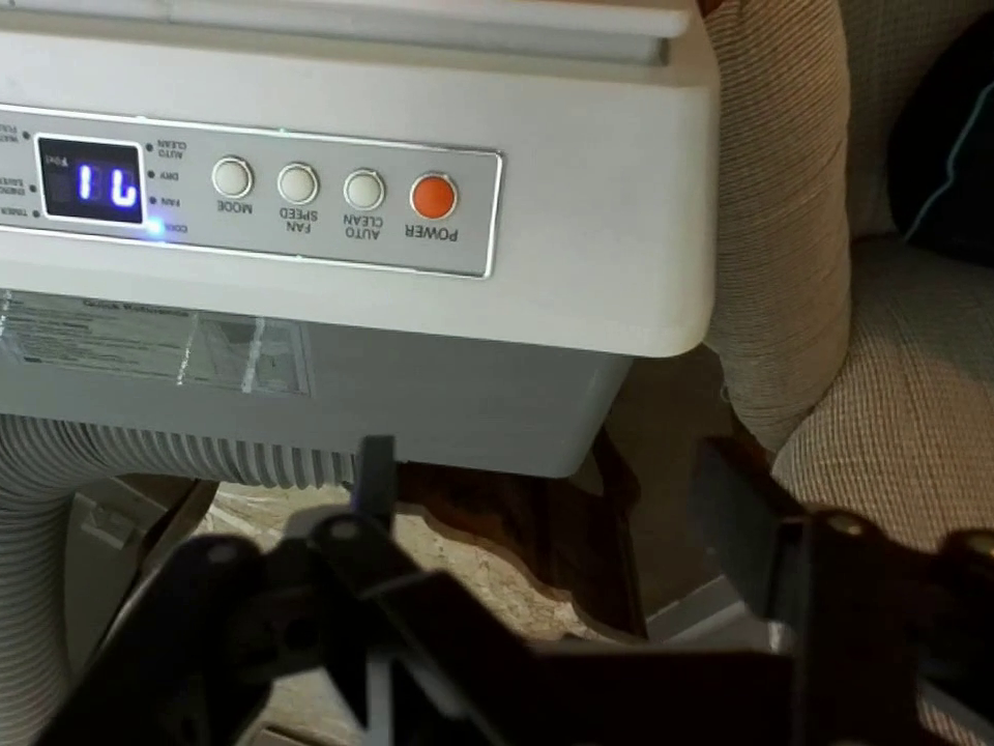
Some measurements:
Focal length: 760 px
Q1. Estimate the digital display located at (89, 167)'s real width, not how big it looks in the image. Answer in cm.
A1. 4.0 cm

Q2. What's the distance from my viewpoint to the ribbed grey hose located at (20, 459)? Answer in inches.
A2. 27.2 in

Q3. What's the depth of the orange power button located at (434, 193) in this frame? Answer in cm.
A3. 28.7 cm

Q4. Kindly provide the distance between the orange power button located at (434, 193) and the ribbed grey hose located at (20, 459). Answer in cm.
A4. 56.2 cm

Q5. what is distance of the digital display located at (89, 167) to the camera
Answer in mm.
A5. 294 mm

